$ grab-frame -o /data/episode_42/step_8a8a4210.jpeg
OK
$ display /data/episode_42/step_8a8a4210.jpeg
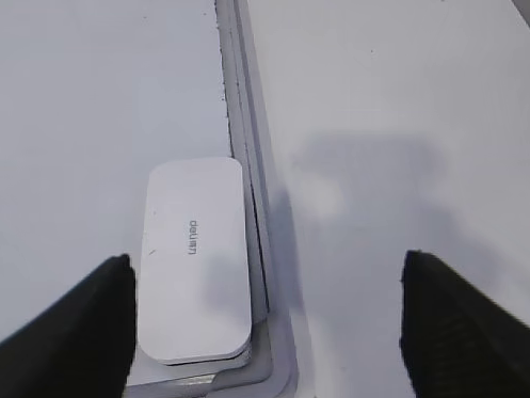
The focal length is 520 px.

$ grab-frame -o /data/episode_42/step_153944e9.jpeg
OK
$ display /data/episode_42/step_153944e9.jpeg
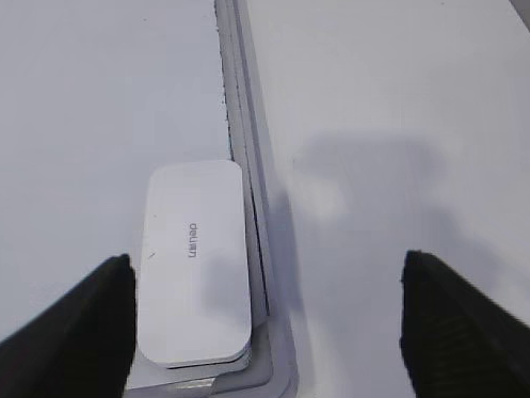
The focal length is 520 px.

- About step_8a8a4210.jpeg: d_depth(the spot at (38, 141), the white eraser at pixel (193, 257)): 9.6cm
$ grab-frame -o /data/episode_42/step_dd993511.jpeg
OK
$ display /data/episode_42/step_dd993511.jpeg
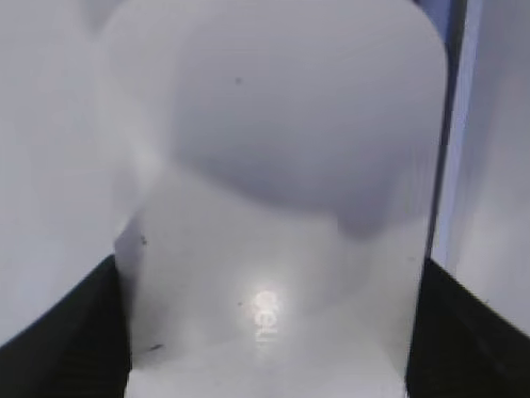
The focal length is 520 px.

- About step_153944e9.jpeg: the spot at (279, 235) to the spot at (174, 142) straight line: 11.0cm
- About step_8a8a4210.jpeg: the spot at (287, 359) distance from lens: 28.5cm
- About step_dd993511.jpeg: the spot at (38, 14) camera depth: 13.7cm
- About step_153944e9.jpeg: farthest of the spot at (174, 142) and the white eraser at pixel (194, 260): the spot at (174, 142)
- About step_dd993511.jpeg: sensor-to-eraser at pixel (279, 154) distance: 10.2cm
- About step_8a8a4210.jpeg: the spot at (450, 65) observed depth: 43.1cm
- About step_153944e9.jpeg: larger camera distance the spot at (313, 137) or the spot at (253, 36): the spot at (253, 36)
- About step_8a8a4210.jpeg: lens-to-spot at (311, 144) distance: 38.8cm
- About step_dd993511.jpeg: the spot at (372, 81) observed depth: 9.8cm
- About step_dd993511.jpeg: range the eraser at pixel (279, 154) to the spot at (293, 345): 4.5cm
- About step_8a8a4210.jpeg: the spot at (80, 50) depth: 45.5cm
